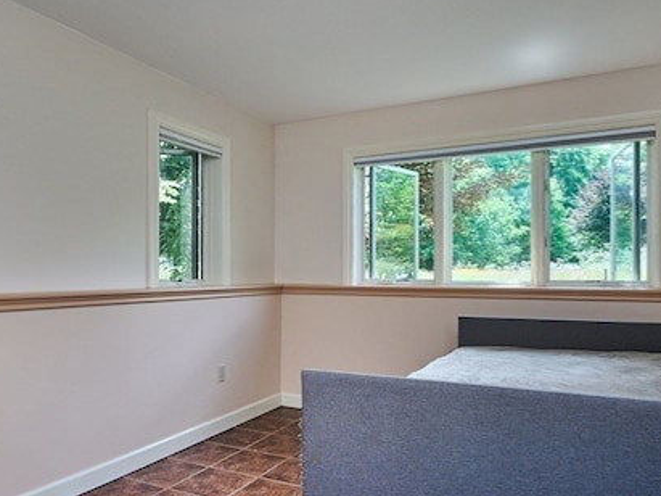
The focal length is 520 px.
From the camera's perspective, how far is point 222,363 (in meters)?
3.62

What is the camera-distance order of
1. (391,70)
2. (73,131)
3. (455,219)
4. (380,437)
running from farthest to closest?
(455,219)
(391,70)
(73,131)
(380,437)

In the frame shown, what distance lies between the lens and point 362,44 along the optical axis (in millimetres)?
2915

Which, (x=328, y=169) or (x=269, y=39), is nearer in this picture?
(x=269, y=39)

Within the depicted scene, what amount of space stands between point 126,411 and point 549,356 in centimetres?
239

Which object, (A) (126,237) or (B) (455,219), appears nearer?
(A) (126,237)

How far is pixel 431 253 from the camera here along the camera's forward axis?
13.0ft

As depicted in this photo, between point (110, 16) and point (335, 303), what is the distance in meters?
2.52

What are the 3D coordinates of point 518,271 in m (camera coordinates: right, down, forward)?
(1.30, 0.17, 3.70)

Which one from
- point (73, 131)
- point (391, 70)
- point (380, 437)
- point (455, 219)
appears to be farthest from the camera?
point (455, 219)

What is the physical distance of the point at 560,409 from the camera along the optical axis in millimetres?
1370

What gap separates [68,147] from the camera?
2585 mm

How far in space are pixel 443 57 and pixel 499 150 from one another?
0.89 meters

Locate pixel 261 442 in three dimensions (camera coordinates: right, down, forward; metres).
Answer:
(-0.46, 1.27, 3.37)

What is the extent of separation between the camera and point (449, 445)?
1.46m

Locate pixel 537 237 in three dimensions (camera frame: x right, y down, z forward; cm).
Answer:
(140, -7, 362)

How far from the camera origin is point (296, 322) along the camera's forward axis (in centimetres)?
428

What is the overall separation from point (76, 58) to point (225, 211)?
1.45 metres

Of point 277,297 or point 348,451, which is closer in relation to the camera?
point 348,451

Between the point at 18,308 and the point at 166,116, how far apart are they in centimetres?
151

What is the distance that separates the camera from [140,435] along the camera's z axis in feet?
9.52

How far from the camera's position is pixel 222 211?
377 cm

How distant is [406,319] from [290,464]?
1.40 metres
